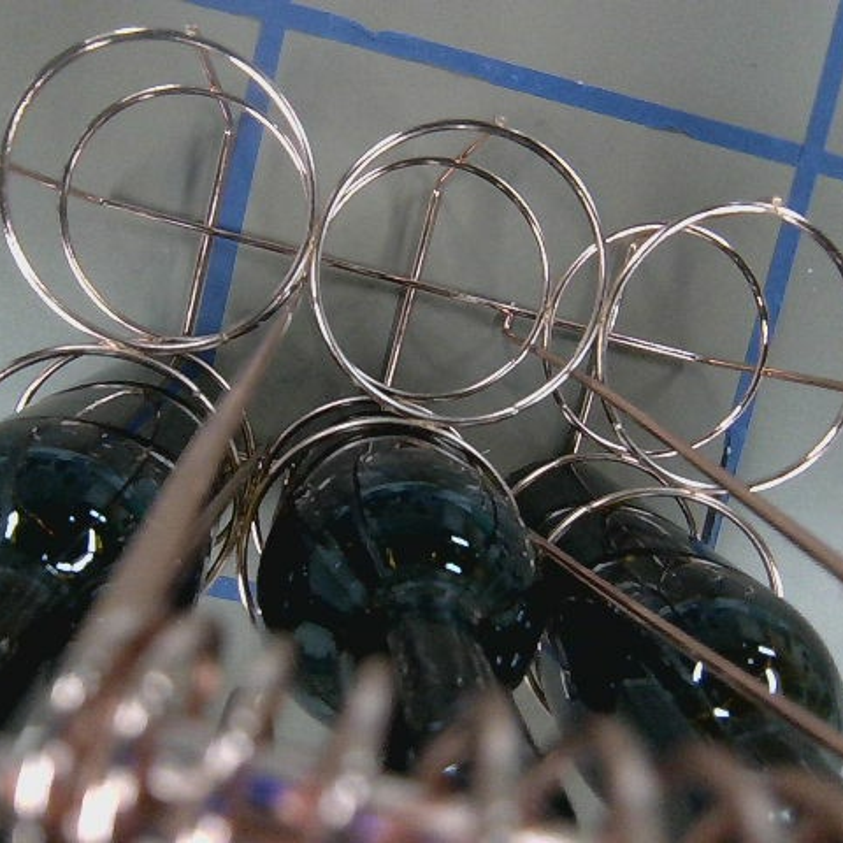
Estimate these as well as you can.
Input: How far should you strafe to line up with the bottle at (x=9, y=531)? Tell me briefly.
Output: 3.5 inches to the left or so.
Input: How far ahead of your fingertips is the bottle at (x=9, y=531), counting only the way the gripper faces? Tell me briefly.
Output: Approx. 0.5 inches.
